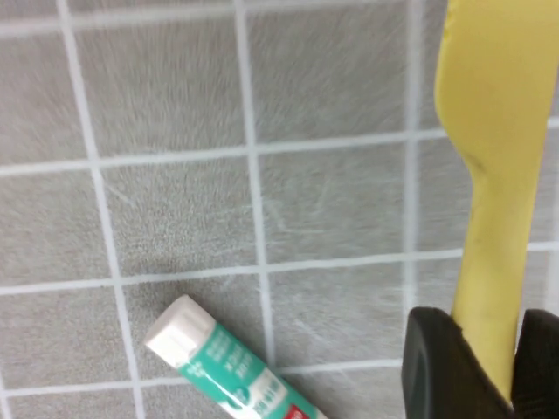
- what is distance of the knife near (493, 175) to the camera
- roughly 11.1 centimetres
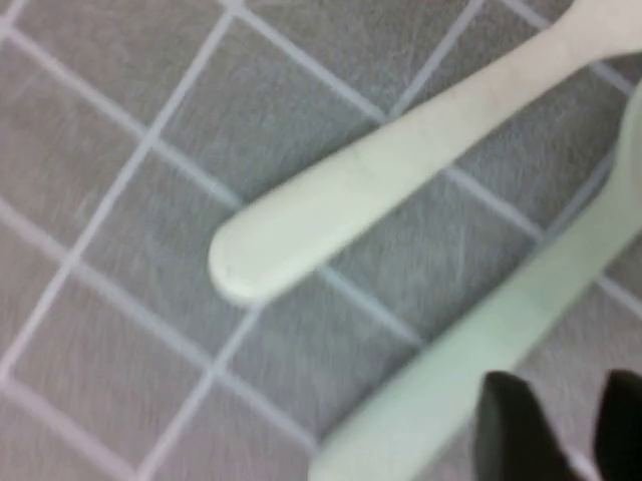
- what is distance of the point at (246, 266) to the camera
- roughly 15.7 centimetres
